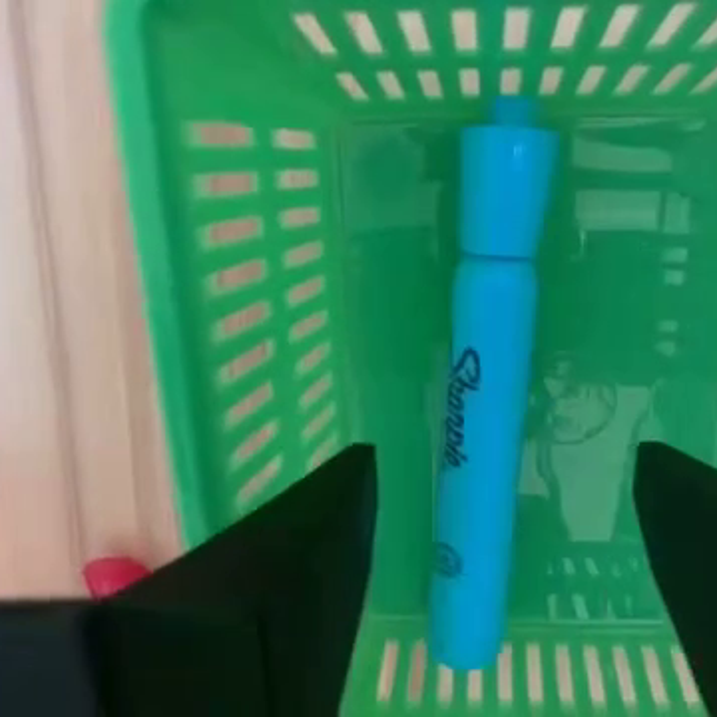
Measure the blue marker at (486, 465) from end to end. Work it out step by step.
Real span ≈ 12.3 cm
Edges: (472, 667), (512, 99)
Span in the image = √((512 - 472)² + (667 - 99)²) = 569 px
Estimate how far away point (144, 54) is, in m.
0.076
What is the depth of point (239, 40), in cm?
8.7
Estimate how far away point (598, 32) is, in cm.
9.1
